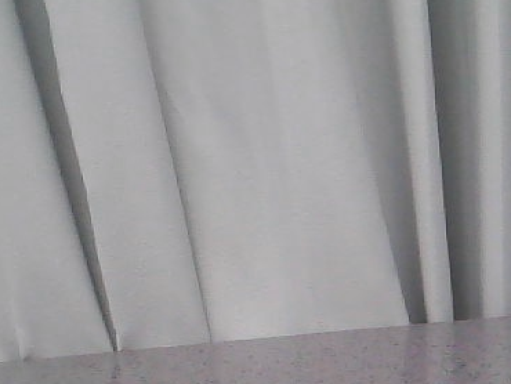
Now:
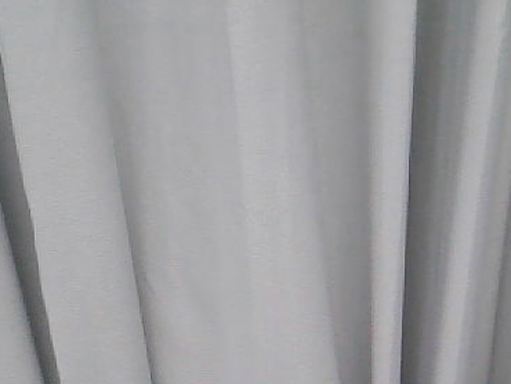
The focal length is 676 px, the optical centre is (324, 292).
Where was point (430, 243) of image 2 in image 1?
[453, 24]
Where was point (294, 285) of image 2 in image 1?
[316, 65]
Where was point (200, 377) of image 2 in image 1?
[230, 194]
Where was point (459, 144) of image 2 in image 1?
out of view
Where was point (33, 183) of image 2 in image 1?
out of view
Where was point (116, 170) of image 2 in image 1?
out of view
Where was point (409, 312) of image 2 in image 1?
[442, 111]
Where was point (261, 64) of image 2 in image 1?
out of view
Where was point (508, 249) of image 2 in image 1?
out of view
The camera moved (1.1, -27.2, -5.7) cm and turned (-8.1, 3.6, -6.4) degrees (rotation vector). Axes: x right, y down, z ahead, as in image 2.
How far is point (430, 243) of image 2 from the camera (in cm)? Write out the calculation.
Same point in image 1: (453, 24)
Lens distortion: small
Corrected for the turn = (453, 24) rotated by (8.1, -3.6, 6.4) degrees = (453, -75)
Shift in y = -75 - 243 = -318 px
Pixels from centre = -75 - 292 = -367 px
Depth = (focal length * move down - pixels from centre * move ahead) / shift = (676 * (-27.2) - (-367) * (-5.7)) / (-318) = (-18387.2 - 2091.9) / (-318) = -20479.1 / (-318) = 64.4 cm
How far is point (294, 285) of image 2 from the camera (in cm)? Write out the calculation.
Same point in image 1: (316, 65)
Lens distortion: small
Corrected for the turn = (316, 65) rotated by (8.1, -3.6, 6.4) degrees = (304, -50)
Shift in y = -50 - 285 = -335 px
Pixels from centre = -50 - 292 = -342 px
Depth = (focal length * move down - pixels from centre * move ahead) / shift = (676 * (-27.2) - (-342) * (-5.7)) / (-335) = (-18387.2 - 1949.4) / (-335) = -20336.6 / (-335) = 60.7 cm
